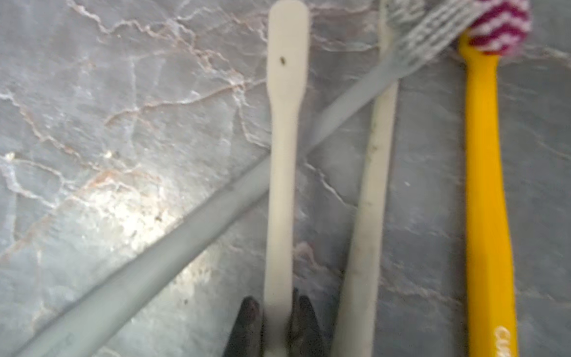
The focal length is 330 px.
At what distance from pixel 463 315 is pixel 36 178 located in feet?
0.47

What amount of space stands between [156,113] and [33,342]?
8.3 centimetres

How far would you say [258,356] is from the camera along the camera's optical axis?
8.3 cm

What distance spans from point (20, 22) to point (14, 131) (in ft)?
0.11

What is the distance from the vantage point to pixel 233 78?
102 millimetres

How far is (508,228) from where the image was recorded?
10.3cm

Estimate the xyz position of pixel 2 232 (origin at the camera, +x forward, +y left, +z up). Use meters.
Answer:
(0.109, 0.096, -0.017)

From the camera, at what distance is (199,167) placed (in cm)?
10.6

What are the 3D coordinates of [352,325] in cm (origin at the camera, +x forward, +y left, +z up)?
(10.7, -2.0, -4.0)

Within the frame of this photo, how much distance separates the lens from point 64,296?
11.2 cm

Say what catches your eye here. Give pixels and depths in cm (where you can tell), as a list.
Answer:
- grey toothbrush (154, 253): 11.0 cm
- cream-white toothbrush (287, 59)

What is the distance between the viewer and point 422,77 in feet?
0.34

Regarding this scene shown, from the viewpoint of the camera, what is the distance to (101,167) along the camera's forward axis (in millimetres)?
106

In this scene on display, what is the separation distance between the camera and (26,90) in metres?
0.10

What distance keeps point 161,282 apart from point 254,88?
0.219 ft
